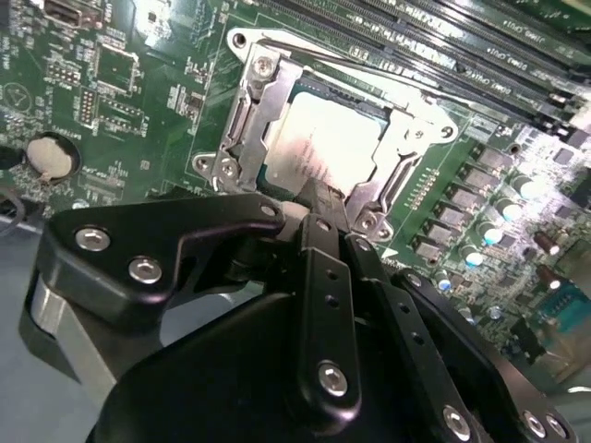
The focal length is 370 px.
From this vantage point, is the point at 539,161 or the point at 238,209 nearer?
the point at 238,209

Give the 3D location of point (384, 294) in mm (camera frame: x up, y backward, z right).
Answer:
(-20, -96, 24)

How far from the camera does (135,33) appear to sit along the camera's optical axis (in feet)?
0.479

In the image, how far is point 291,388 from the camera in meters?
0.062

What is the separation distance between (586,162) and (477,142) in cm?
5.2

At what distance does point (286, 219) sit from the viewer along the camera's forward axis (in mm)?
121

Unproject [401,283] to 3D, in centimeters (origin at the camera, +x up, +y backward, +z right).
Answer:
(-2.0, -11.6, 3.4)

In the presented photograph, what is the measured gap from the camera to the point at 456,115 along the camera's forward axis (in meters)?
0.156

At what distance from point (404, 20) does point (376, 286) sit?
103 millimetres

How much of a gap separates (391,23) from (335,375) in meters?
0.130

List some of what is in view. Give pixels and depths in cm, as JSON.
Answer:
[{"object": "cpu", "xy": [319, 148], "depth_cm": 15.8}, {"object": "motherboard socket", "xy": [268, 120], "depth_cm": 15.3}]

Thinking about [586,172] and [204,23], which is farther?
[586,172]

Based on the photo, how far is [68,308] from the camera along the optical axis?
0.067 meters

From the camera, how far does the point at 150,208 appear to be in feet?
0.283

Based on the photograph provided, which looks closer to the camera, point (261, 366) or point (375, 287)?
point (261, 366)

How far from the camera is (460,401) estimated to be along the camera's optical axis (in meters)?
0.070

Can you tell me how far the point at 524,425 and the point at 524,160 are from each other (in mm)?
126

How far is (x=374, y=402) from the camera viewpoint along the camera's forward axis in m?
0.070
